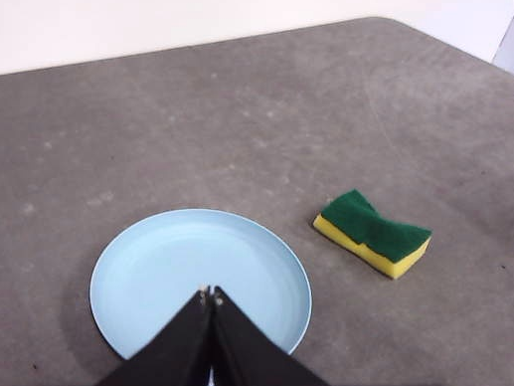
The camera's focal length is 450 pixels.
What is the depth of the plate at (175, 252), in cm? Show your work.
Real size ≈ 20.8 cm
Opposite edges: (89, 285), (308, 278)
Size in the image = √((308 − 89)² + (285 − 278)²) = 219 px
Distance from the camera = focal length × real size / size in the image = 450 × 20.8 / 219 = 42.7 cm
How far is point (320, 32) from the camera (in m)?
0.999
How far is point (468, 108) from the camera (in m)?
0.778
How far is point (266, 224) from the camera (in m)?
0.522
